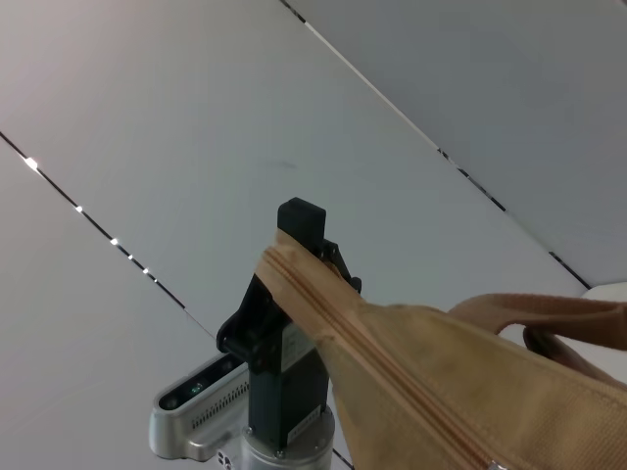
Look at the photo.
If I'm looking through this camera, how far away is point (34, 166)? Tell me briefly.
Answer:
Point (34, 166) is at a depth of 756 millimeters.
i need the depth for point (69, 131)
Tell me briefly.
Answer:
Point (69, 131) appears at a camera distance of 766 millimeters.
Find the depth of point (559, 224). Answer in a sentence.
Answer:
In this image, the depth of point (559, 224) is roughly 753 millimeters.
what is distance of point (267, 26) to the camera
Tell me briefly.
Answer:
By my estimate, point (267, 26) is 810 millimeters from the camera.
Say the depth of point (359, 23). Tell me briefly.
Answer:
From the lens, point (359, 23) is about 733 millimeters away.
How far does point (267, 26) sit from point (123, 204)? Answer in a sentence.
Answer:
A straight line from point (123, 204) to point (267, 26) would be 307 millimeters long.
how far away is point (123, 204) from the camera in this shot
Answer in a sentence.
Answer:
The estimated depth of point (123, 204) from the camera is 765 millimeters.
